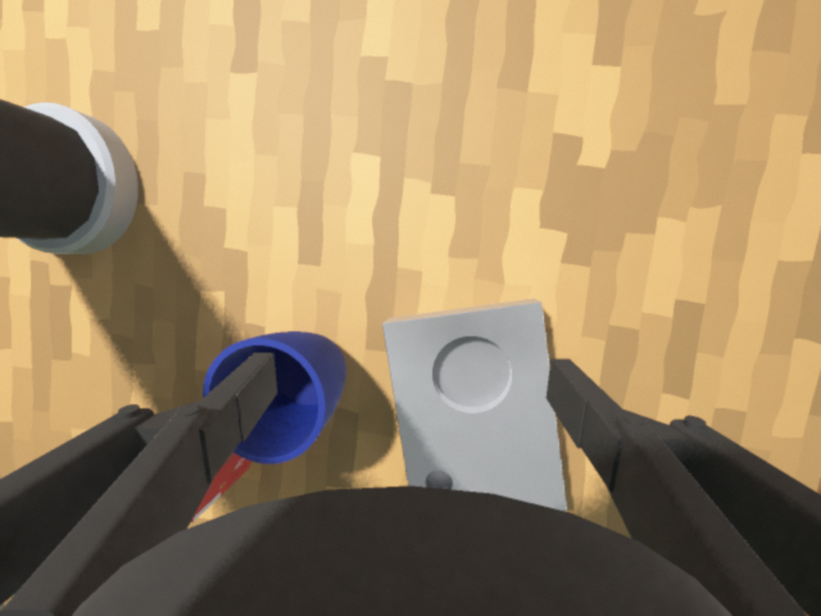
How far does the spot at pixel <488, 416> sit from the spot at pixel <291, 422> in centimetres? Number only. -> 11.2
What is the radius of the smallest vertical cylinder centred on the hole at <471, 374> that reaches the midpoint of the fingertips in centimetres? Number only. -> 3.1
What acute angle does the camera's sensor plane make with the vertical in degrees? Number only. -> 80
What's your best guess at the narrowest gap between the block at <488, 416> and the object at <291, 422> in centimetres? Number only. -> 2.7
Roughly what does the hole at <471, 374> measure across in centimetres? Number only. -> 4.3
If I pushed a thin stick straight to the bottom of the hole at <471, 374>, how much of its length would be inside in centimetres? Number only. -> 0.9
